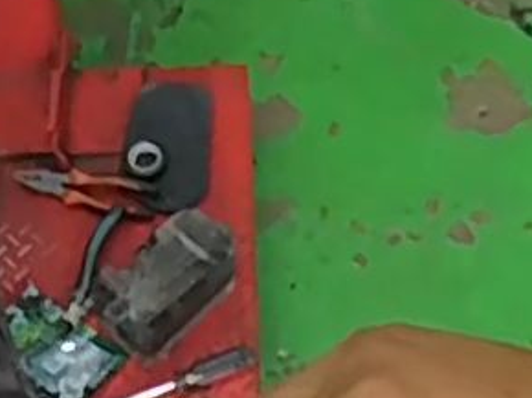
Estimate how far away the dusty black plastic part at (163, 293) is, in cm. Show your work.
Endpoints: (109, 333), (226, 225)
Physical size ≈ 19.6 cm
Apparent size = √((226 - 109)² + (333 - 225)²) = 159 px
Focal length ≈ 1090 px
Distance from the camera = focal length · physical size / apparent size = 1090 · 19.6 / 159 = 134.4 cm
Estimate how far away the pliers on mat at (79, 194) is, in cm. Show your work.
Endpoints: (16, 170), (148, 192)
Physical size ≈ 18.0 cm
Apparent size = √((148 - 16)² + (192 - 170)²) = 134 px
Distance from the camera = focal length · physical size / apparent size = 1090 · 18.0 / 134 = 146.4 cm
